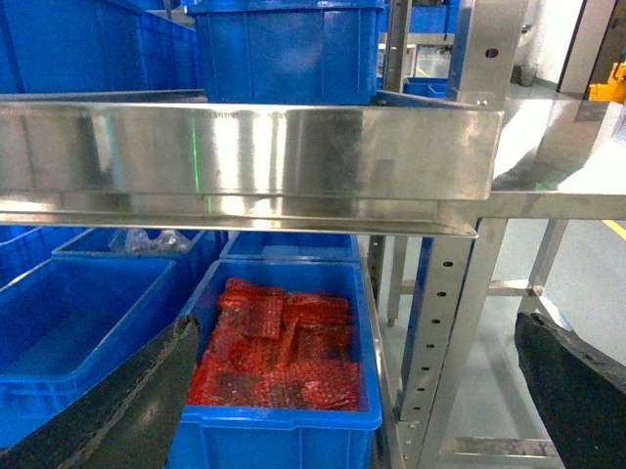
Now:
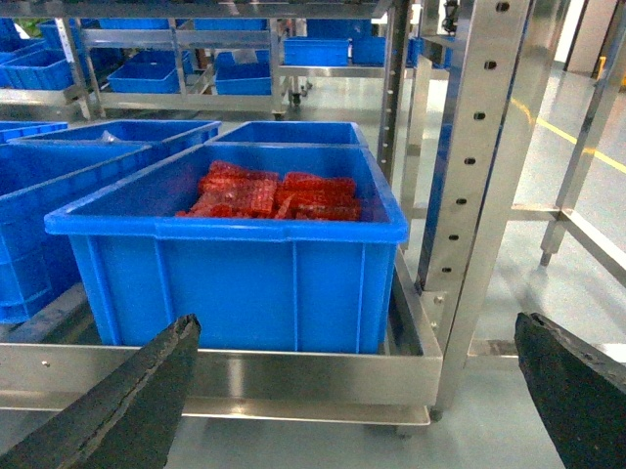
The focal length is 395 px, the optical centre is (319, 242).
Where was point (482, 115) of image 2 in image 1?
[437, 319]
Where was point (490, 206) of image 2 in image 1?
[449, 362]
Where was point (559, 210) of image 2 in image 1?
[531, 288]
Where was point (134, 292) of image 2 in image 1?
[182, 451]
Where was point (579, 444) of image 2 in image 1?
on the gripper
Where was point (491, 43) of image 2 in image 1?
[440, 280]
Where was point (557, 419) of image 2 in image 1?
on the gripper
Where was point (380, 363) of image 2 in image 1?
out of view
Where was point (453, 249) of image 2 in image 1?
[421, 395]
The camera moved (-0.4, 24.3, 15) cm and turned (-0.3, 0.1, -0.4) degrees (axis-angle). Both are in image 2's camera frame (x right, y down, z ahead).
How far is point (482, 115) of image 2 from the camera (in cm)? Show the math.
Same point in image 1: (437, 319)
Lens distortion: small
Corrected for the turn = (437, 319) rotated by (0.3, -0.1, 0.4) degrees = (436, 318)
Disparity in y = 318 - 115 = 203 px
Pixels from centre = 318 - 242 = 76 px
Depth = (focal length × move down - pixels from centre × move ahead) / disparity = (395 × 24.3 - 76 × 15) / 203 = (9598.5 - 1140) / 203 = 8458.5 / 203 = 41.7 cm
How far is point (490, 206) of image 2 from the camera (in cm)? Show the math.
Same point in image 1: (449, 362)
Lens distortion: small
Corrected for the turn = (449, 362) rotated by (0.3, -0.1, 0.4) degrees = (447, 361)
Disparity in y = 361 - 206 = 155 px
Pixels from centre = 361 - 242 = 119 px
Depth = (focal length × move down - pixels from centre × move ahead) / disparity = (395 × 24.3 - 119 × 15) / 155 = (9598.5 - 1785) / 155 = 7813.5 / 155 = 50.4 cm
